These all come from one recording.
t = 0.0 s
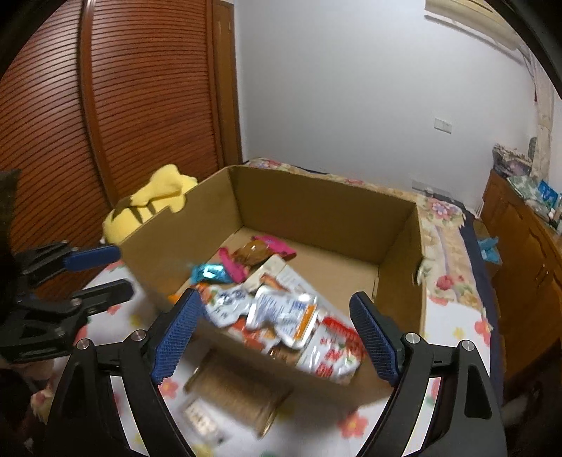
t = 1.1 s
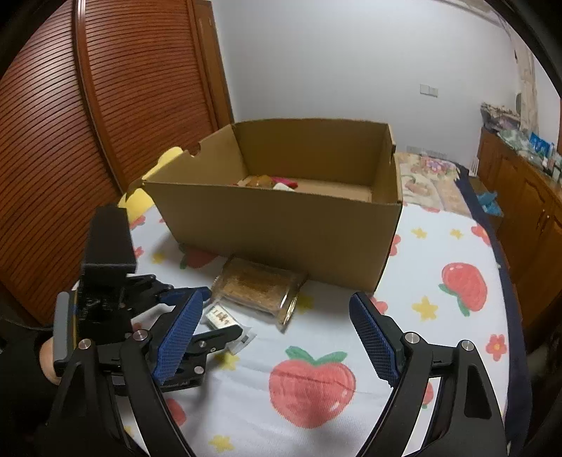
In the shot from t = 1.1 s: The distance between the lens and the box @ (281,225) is 19.8 centimetres.
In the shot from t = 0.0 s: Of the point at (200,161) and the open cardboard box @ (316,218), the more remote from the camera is the point at (200,161).
